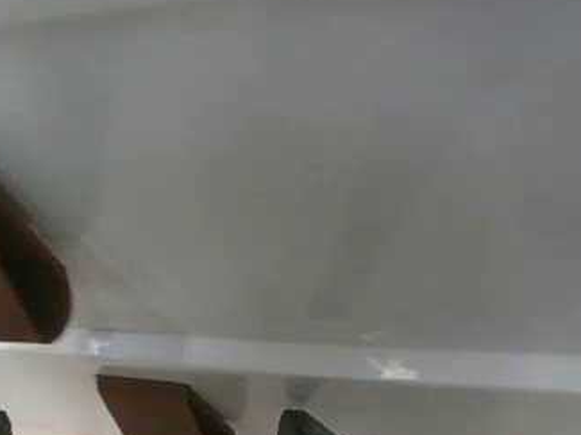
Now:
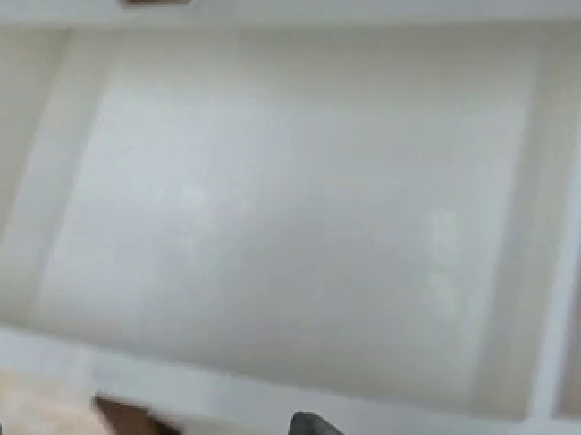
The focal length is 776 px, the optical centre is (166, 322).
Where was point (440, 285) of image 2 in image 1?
out of view
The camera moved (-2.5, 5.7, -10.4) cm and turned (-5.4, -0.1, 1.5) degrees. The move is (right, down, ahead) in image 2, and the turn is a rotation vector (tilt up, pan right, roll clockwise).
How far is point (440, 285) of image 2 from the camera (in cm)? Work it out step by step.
Match in image 1: out of view, so can't triangulate
Depth ≈ 27.6 cm
